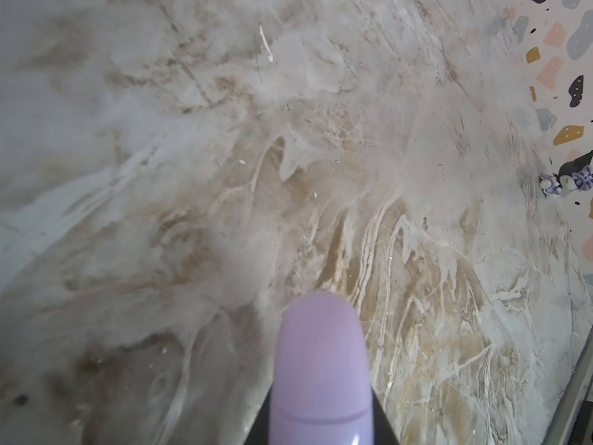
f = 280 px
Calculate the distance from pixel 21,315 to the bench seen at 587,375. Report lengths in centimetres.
51.8 cm
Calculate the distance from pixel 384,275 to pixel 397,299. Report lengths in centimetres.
1.6 cm
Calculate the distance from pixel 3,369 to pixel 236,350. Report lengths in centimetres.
6.3 cm
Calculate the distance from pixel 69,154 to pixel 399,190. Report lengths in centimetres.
16.7 cm
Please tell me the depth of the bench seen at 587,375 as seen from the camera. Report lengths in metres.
0.312 m
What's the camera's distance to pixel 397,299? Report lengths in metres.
0.163 m
